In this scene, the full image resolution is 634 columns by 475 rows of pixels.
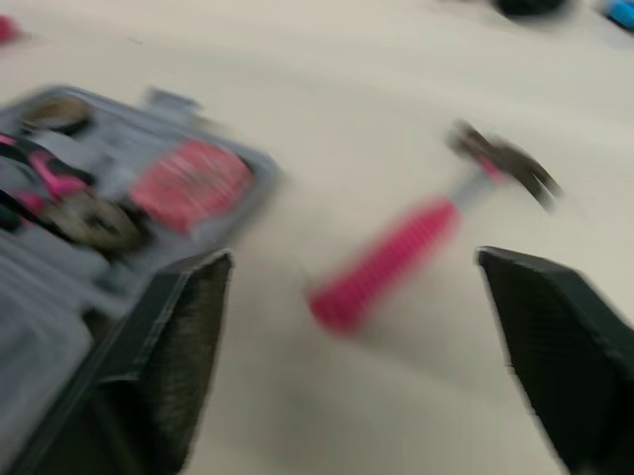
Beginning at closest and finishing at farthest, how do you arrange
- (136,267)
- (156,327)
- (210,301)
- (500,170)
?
(156,327), (210,301), (136,267), (500,170)

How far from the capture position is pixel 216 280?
8.8 centimetres

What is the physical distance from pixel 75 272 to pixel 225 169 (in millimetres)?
91

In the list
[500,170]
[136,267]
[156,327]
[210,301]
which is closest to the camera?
[156,327]

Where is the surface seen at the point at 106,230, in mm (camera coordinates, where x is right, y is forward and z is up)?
(-105, 191, 7)

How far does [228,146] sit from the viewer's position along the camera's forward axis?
237 mm

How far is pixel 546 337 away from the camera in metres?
0.07

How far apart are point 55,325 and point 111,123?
15.9 cm

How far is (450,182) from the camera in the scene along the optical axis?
225 millimetres

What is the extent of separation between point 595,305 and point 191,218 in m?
0.18

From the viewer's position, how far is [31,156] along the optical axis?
222 millimetres

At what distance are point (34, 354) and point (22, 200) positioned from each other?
9.3 centimetres

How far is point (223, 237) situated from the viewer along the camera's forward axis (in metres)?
0.20

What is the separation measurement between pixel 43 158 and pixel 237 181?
0.371ft

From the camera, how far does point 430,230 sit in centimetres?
19.9

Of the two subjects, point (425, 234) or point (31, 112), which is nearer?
point (425, 234)

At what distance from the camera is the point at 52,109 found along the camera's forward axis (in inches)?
10.16

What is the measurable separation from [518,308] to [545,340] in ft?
0.04

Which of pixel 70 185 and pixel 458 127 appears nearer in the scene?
pixel 70 185

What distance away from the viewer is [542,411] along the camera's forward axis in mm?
75

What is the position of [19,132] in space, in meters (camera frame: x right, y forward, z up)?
(-0.189, 0.244, 0.071)

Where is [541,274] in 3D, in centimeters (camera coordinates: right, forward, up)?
(4.2, 7.3, -0.6)

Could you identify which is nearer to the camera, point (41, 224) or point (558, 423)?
point (558, 423)
